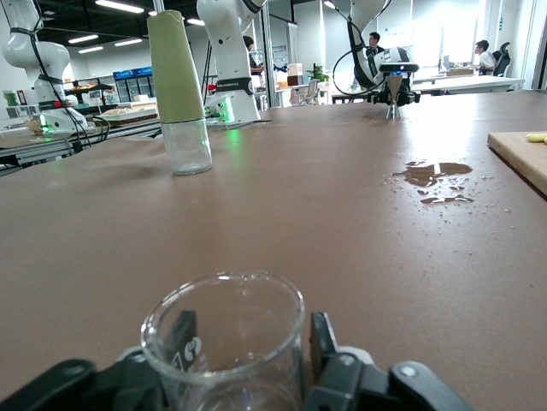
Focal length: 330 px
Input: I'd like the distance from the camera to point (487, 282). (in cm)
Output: 19.9cm from the camera.
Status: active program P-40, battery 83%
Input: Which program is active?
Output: The active program is P-40.
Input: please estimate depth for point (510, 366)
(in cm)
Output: 14.3cm from the camera.
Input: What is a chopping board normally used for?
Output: It gives a surface for cutting food on.
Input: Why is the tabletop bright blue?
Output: It isn't; it's brown.
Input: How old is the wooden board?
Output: Can't tell from the photo.
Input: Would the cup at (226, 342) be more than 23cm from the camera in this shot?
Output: No.
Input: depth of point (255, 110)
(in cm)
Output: That's 110.3cm.
